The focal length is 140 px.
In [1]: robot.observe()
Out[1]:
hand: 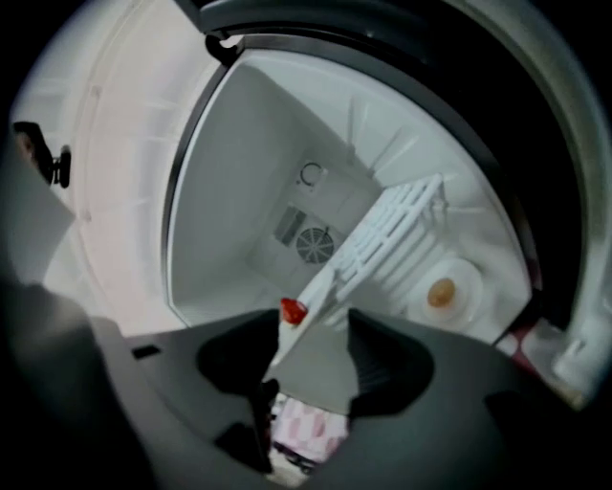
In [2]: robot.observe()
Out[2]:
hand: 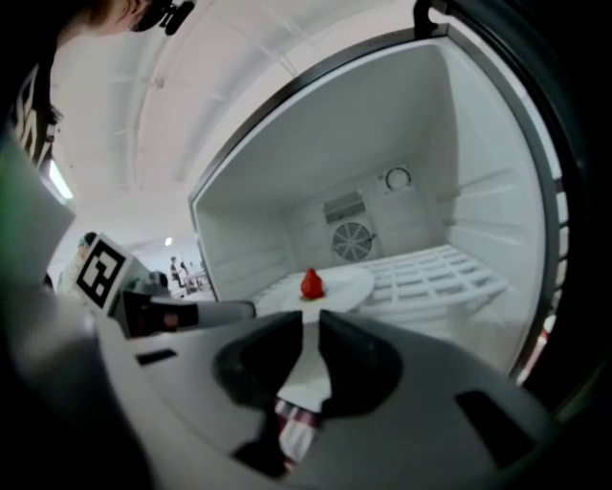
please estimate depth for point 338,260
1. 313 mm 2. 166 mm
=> 1
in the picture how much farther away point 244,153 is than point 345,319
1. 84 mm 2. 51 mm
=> 2
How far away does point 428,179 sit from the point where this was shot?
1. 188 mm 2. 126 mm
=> 1
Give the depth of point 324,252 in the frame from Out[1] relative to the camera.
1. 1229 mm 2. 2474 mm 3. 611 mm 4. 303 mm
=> 4
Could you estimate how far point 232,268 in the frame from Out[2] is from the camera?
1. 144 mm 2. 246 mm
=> 2
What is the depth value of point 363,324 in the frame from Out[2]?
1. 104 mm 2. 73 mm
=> 2
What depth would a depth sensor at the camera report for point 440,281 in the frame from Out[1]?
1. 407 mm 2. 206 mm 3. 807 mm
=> 2
